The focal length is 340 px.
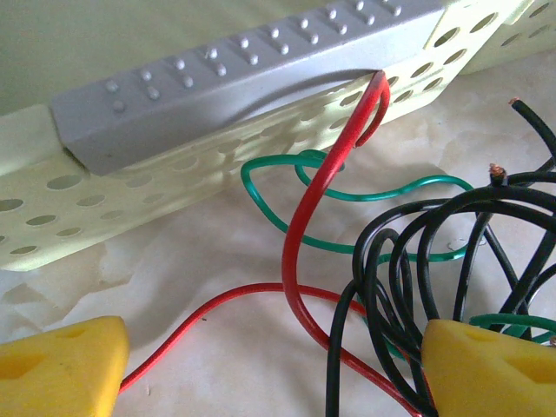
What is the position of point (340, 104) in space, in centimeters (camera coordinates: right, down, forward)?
(2.3, -3.6, 11.4)

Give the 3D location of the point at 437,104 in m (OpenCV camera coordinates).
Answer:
(0.080, -0.051, 0.163)

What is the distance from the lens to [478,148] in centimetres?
15.7

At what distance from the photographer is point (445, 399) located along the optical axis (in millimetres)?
84

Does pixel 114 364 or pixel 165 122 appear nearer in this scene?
pixel 165 122

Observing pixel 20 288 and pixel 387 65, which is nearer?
pixel 387 65

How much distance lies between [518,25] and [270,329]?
6.22 inches

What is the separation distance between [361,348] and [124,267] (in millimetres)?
96

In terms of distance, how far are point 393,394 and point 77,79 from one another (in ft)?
0.606

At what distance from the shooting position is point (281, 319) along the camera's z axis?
5.07 inches

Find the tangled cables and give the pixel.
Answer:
(289, 261)

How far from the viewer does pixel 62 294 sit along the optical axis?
0.420 ft

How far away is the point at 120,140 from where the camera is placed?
2.41 inches

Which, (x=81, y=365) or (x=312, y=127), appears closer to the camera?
(x=81, y=365)

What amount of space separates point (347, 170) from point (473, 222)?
2.26 inches

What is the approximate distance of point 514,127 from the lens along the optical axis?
16.1 cm

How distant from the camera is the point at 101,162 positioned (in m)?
0.064

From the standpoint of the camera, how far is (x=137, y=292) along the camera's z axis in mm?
130
